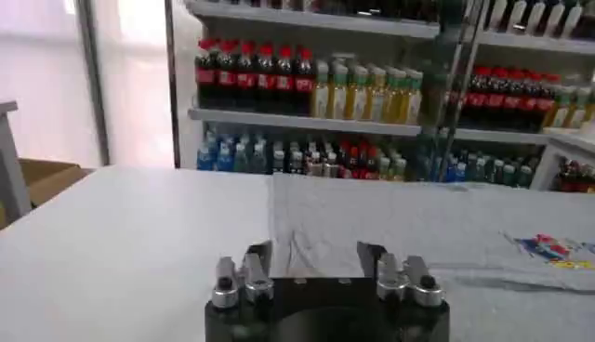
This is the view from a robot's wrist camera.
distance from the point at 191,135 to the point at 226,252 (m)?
0.976

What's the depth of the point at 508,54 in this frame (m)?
1.416

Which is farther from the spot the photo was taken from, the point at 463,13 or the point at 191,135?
point at 191,135

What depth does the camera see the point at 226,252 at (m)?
0.275

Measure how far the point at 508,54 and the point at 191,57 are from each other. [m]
1.401

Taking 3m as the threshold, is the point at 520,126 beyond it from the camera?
Nope

